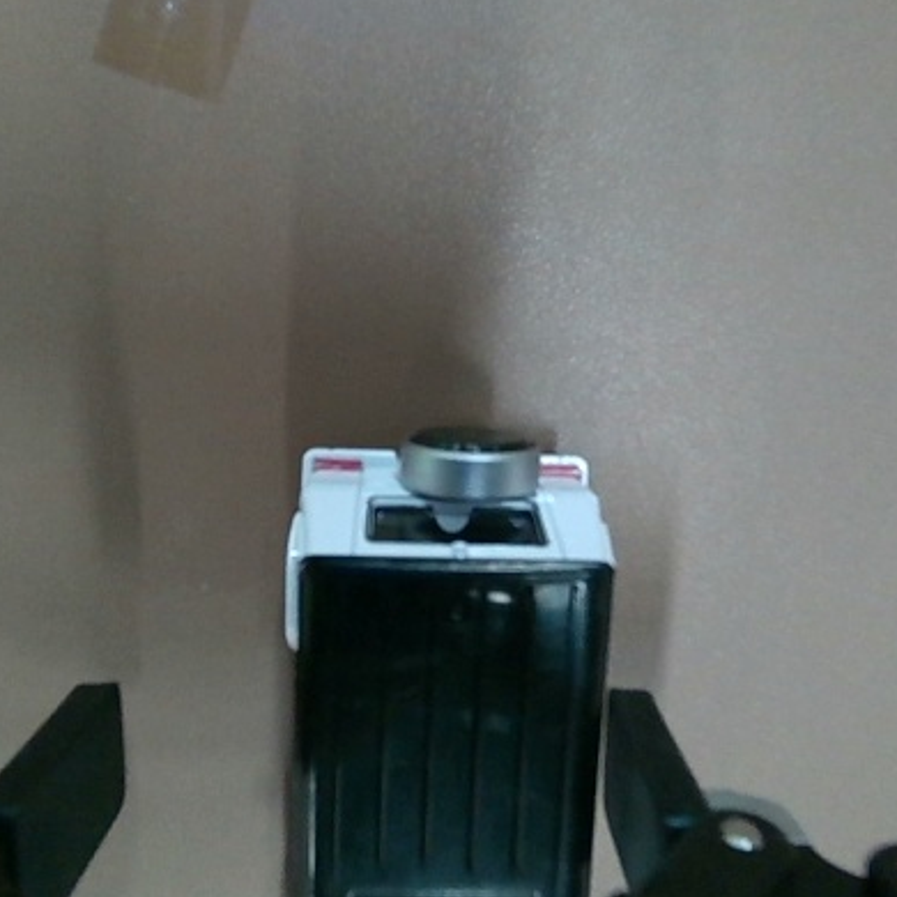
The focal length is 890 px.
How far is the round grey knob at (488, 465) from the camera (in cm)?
13.1
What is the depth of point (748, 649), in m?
0.180
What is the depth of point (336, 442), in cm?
17.0
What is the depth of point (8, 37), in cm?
15.7
